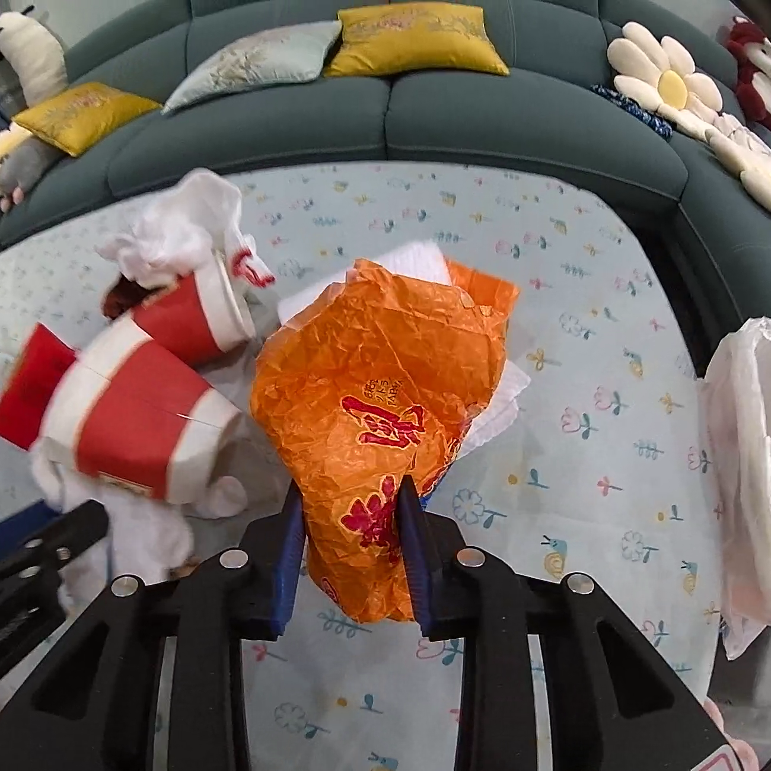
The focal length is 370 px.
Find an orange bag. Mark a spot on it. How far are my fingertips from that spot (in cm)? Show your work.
Where the fingertips would meet: pixel (355, 500), depth: about 12.9 cm
Orange bag: pixel (372, 386), depth: about 12.2 cm
Ahead = object depth - fingertip depth = 12.2 - 12.9 = -0.7 cm
Right of the fingertips: about 0.5 cm
Down from the fingertips: about -4.1 cm
Straight-line distance = sqrt(ahead^2 + right^2 + down^2) = sqrt((-0.7)^2 + 0.5^2 + (-4.1)^2) = 4.2 cm
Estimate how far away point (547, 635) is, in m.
0.062
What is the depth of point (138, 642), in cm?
5.2
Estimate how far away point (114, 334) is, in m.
0.164
